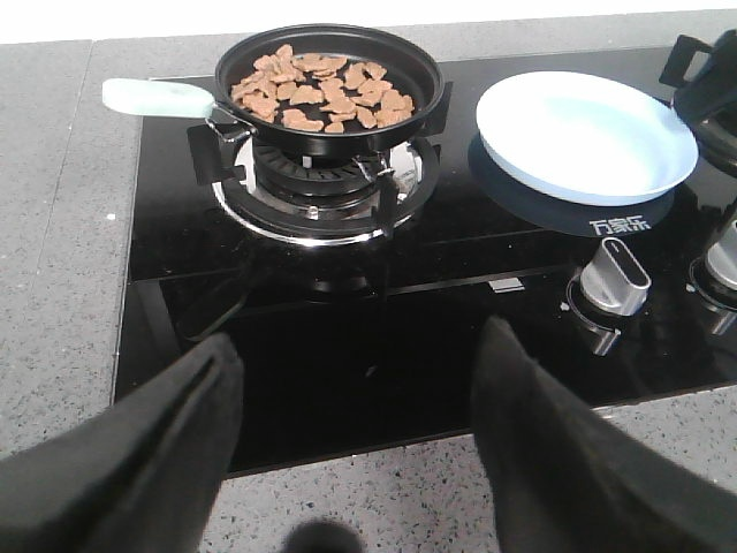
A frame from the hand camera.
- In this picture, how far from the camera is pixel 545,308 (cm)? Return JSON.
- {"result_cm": 38.1}
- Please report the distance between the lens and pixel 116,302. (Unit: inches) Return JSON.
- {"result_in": 14.7}
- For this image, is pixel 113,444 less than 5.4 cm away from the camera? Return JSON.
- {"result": false}
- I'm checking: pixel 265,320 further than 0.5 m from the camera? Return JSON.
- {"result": false}
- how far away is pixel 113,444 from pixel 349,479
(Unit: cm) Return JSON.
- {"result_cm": 24.3}
